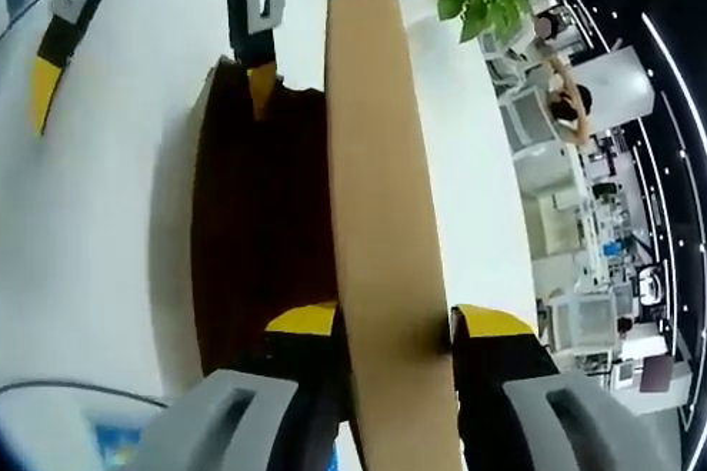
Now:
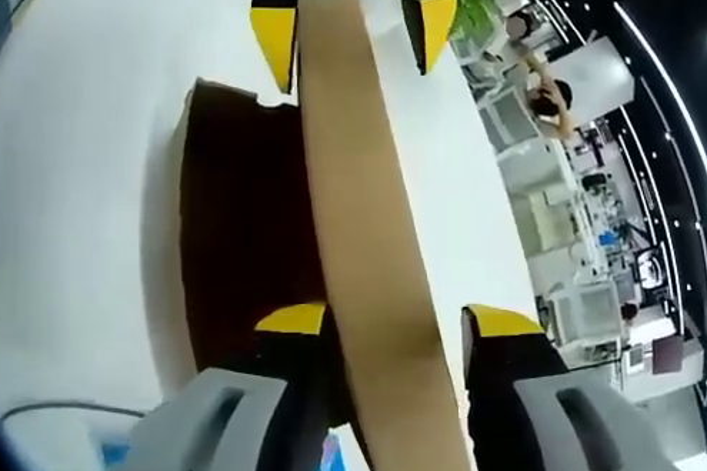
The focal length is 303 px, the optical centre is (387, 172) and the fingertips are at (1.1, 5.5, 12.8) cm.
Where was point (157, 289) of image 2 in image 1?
[164, 271]
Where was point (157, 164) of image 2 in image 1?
[172, 143]
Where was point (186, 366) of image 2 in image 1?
[188, 353]
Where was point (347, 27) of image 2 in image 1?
[382, 15]
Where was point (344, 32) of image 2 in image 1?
[379, 20]
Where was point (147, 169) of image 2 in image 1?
[161, 147]
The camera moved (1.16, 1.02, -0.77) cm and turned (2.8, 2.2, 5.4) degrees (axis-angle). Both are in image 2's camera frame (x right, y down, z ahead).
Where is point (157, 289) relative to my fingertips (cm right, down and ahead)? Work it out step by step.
In image 1: (164, 271)
Lens distortion: too large to triangulate
Estimated depth ≈ 19.1 cm
Right of the camera ≈ -19.9 cm
Down from the camera ≈ 10.1 cm
From the fingertips = (right, down, depth) - fingertips = (-19.9, 10.1, 19.1) - (1.1, 5.5, 12.8) = (-21.0, 4.6, 6.3) cm
Would the fingertips close on that exact spot? no
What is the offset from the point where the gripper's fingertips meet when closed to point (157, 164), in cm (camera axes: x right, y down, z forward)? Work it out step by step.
In image 1: (172, 143)
Lens distortion: too large to triangulate
Estimated depth ≈ 23.1 cm
Right of the camera ≈ -22.3 cm
Down from the camera ≈ -0.7 cm
From the fingertips = (right, down, depth) - fingertips = (-22.3, -0.7, 23.1) - (1.1, 5.5, 12.8) = (-23.4, -6.2, 10.3) cm
Would the fingertips close on that exact spot? no
